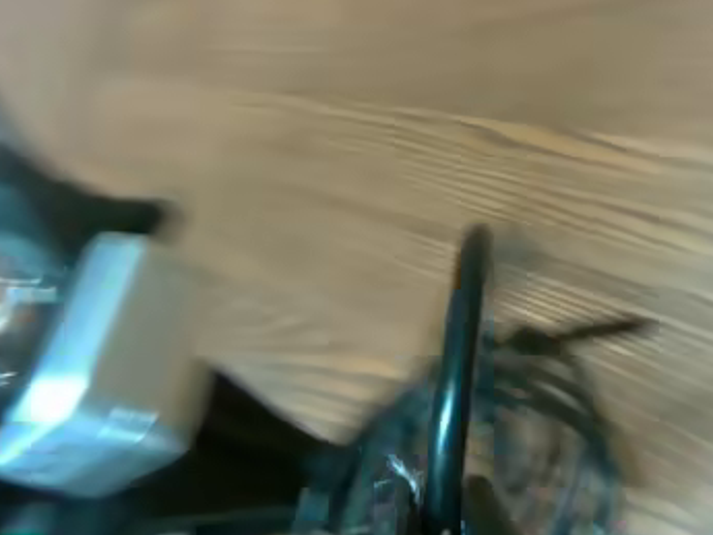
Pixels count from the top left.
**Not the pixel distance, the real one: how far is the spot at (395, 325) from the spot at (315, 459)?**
22.2 cm

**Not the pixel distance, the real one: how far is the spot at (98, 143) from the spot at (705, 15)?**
73.9 cm

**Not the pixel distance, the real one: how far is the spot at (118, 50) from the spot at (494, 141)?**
66.4 cm

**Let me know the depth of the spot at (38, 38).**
91.7 cm

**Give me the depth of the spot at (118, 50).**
90.4 cm

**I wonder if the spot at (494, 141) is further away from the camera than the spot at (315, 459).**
yes

